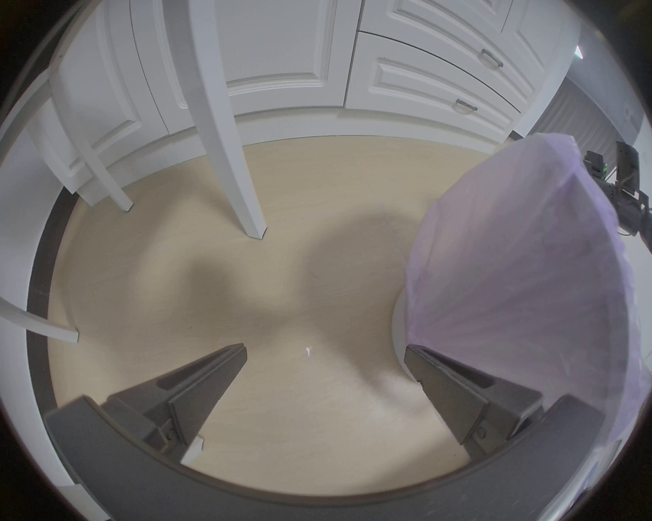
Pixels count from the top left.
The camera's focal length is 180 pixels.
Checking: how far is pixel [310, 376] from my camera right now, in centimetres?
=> 19.5 cm
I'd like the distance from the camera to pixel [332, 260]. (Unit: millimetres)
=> 264 mm
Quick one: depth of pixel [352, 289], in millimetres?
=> 248 mm
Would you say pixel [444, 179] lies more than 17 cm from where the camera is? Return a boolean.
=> True
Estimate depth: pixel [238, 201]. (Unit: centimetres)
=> 18.9 cm
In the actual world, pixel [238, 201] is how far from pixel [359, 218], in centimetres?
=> 19.8 cm
